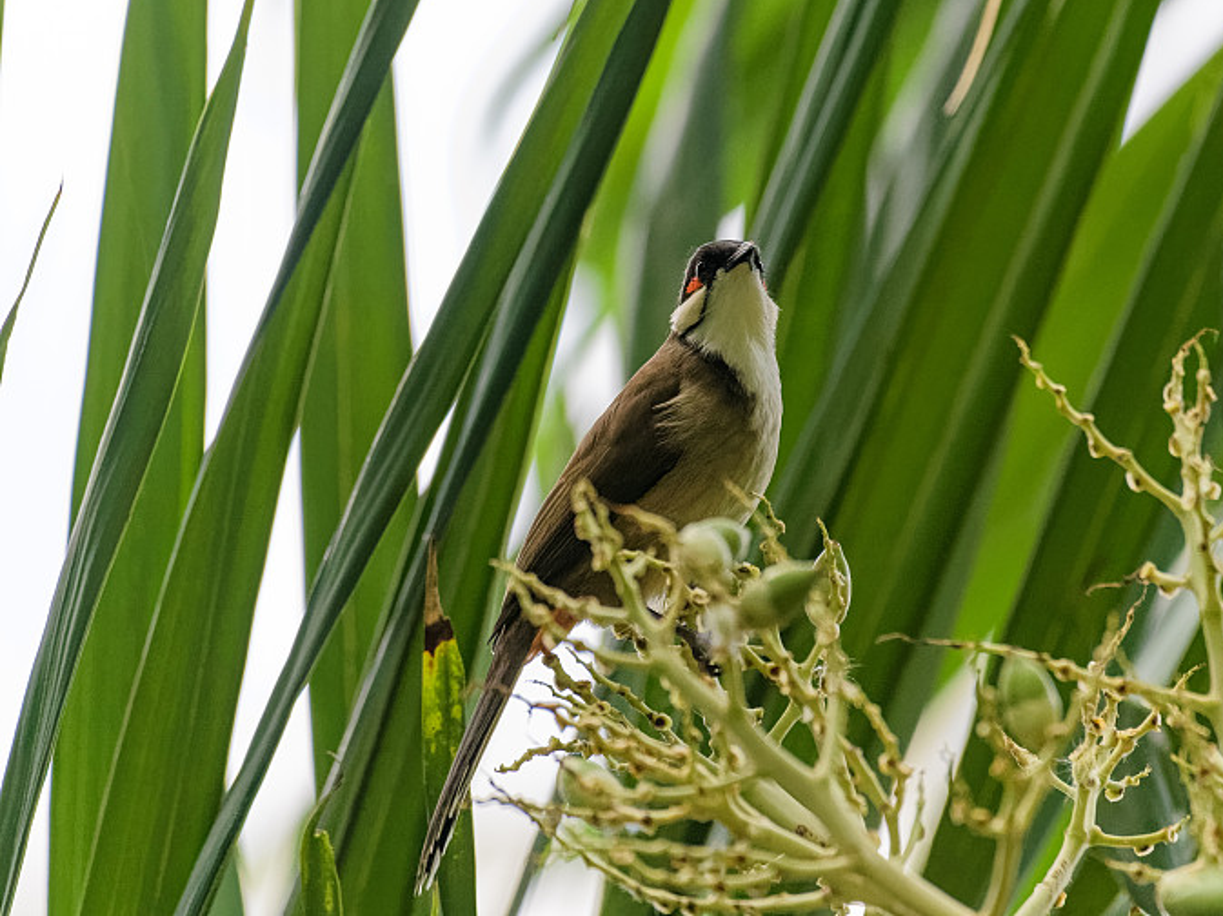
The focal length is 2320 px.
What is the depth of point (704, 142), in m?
0.549
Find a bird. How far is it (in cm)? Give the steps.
Position in the image: (649, 469)
Opposite edges: (415, 889), (764, 273)
Size in pixels = √((764 − 415)² + (889 − 273)²) = 708 px
Physical size ≈ 19.0 cm
Depth = focal length × physical size ÷ size in pixels = 2320 × 19.0 ÷ 708 = 62.3 cm
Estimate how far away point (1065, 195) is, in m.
0.461
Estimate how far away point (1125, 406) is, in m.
0.451
